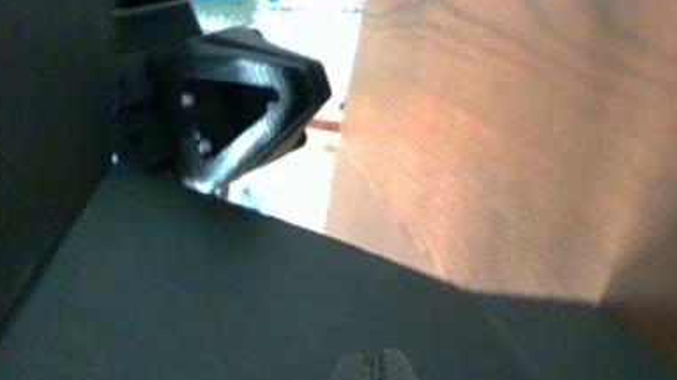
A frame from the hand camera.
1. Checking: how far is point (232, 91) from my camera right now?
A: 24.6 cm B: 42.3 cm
A
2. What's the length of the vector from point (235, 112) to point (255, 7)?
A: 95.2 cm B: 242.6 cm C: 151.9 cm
A
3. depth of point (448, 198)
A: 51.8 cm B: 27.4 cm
A
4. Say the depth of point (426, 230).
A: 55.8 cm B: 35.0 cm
A
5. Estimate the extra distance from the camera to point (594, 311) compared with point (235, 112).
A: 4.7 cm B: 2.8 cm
A
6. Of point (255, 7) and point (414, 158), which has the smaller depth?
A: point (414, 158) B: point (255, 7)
A
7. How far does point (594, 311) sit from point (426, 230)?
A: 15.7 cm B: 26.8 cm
B
